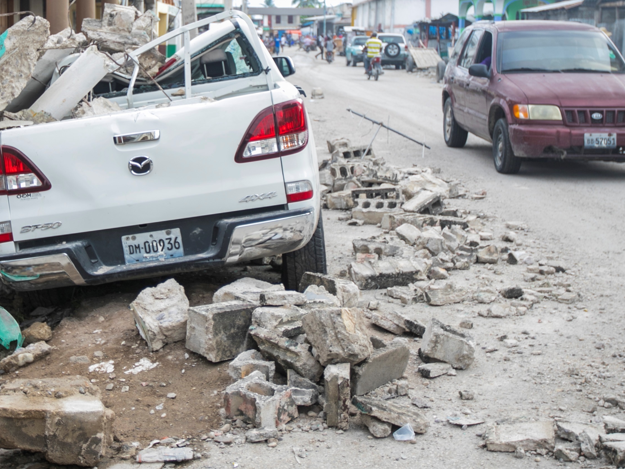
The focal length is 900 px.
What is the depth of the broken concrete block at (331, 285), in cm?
489.1
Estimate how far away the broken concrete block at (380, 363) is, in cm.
396.7
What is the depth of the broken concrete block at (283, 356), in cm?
399.0
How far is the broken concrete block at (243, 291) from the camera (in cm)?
471.1
